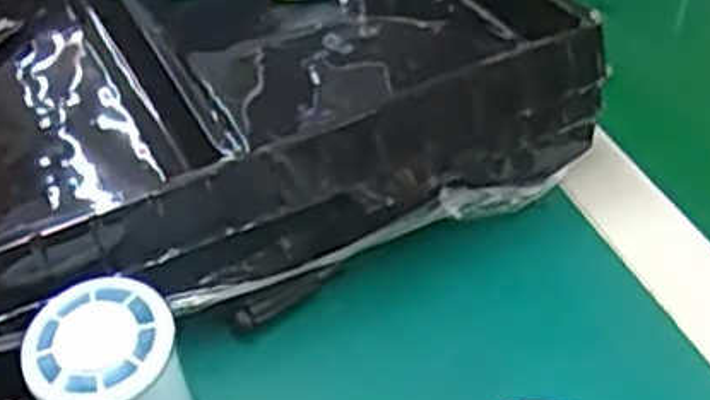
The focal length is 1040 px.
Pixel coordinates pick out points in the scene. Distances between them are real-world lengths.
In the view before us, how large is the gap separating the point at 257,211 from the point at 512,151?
129 millimetres

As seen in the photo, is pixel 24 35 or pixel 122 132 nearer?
pixel 122 132

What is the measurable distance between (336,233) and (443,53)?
0.393 ft

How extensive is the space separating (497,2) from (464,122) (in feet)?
0.469

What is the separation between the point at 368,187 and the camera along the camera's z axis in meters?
0.455

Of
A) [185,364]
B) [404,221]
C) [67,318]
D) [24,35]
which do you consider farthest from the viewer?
[24,35]

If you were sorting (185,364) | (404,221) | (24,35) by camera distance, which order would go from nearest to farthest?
(185,364) → (404,221) → (24,35)

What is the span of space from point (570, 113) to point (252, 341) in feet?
0.599

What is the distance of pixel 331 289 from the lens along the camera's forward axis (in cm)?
47.1

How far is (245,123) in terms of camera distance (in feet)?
1.627

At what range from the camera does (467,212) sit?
0.493 metres

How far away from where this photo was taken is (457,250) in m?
0.488

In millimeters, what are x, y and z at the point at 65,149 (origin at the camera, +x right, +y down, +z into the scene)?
(-140, -24, 493)

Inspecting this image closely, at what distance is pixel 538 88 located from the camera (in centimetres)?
47.9

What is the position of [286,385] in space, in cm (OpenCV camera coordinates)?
(-2.9, 7.9, 44.5)

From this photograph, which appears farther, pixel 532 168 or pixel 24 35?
pixel 24 35

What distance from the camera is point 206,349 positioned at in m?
0.441

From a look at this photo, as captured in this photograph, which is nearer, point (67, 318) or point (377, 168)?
point (67, 318)

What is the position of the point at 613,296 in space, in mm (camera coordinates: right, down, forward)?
(115, 43, 479)

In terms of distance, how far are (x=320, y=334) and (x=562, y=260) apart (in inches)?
4.62

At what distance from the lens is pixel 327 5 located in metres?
0.595

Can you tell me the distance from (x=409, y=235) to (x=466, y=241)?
0.090 ft

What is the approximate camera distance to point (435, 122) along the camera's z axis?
1.526 feet
